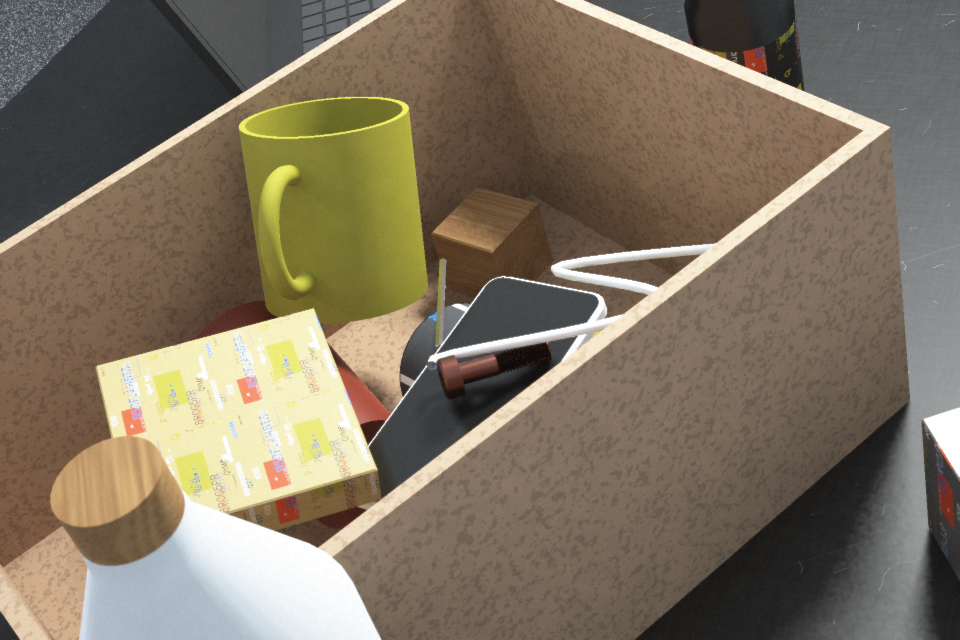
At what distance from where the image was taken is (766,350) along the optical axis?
63.9 centimetres

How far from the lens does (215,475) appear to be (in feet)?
2.049

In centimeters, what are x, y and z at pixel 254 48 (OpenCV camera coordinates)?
(-16.7, -20.1, 108.9)

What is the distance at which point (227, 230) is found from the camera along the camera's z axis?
799 millimetres

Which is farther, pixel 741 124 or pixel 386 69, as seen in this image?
pixel 386 69

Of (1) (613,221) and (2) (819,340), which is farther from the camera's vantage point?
(1) (613,221)

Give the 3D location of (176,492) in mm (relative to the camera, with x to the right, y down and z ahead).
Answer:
(-78, 44, 378)

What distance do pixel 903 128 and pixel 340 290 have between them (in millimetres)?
375

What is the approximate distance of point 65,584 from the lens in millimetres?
781

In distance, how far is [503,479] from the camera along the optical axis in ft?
1.857

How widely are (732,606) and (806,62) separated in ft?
1.415

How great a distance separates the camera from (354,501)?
632 millimetres

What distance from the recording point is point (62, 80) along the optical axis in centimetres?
119.9

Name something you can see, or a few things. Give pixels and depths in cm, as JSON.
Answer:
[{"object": "cube", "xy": [492, 241], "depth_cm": 83.1}]

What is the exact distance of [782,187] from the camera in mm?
701

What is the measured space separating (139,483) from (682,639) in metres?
0.361

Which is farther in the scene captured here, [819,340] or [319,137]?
[319,137]
